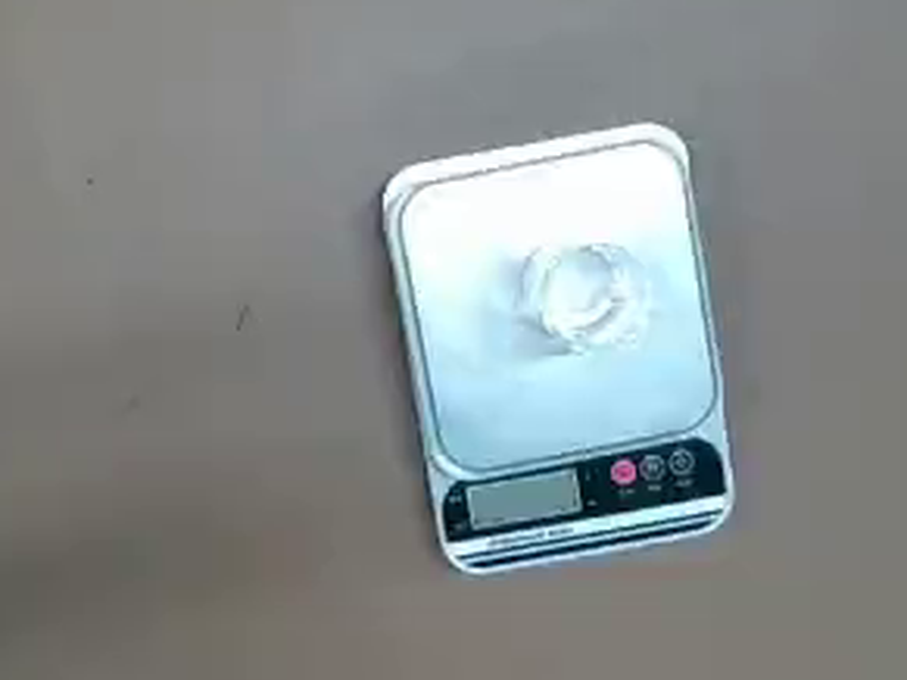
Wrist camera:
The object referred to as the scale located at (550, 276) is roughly 0.20 m long.
